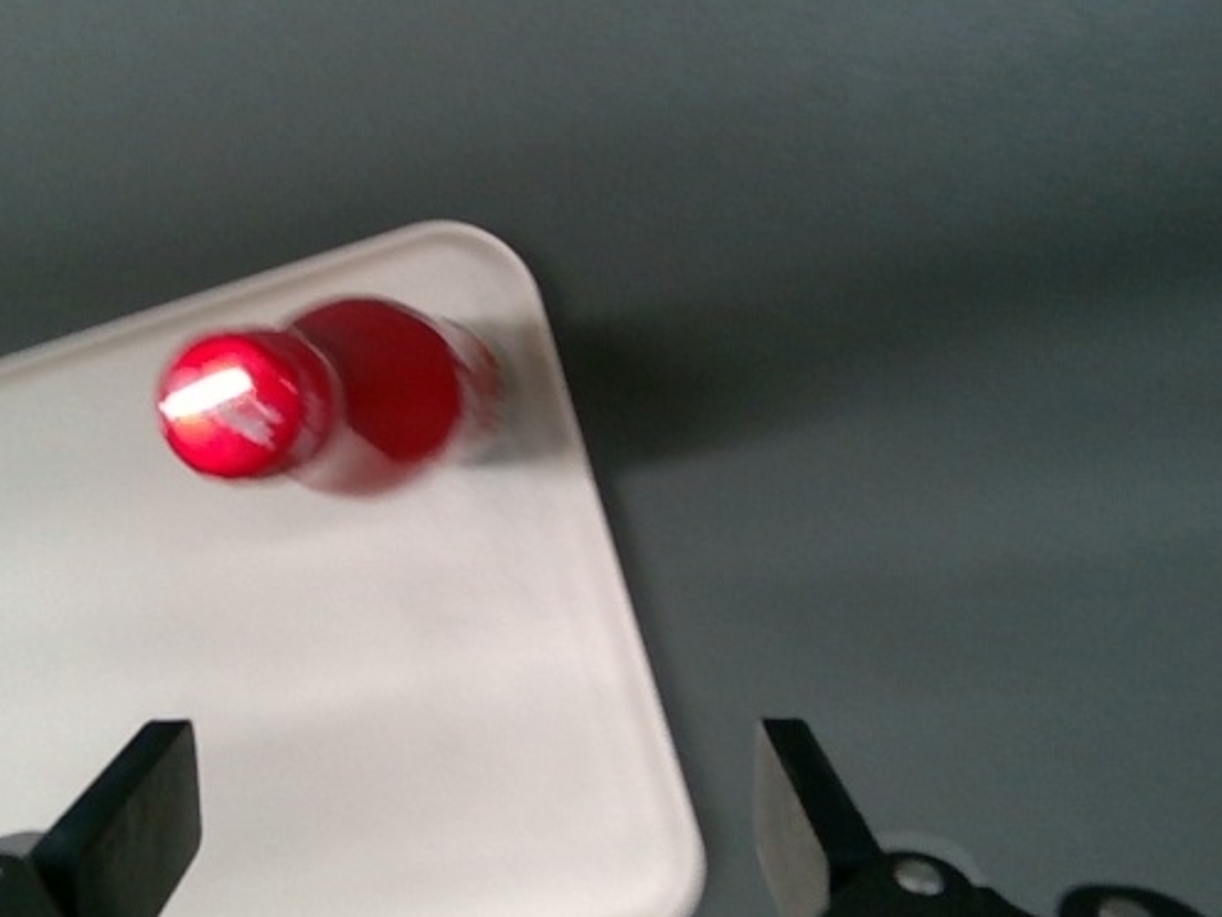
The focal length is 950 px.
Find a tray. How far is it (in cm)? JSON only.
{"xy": [99, 637], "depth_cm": 35.4}
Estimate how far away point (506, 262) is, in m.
0.334
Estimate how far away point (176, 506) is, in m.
0.349
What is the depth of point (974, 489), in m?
0.328
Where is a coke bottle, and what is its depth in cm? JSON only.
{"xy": [331, 400], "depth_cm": 18.5}
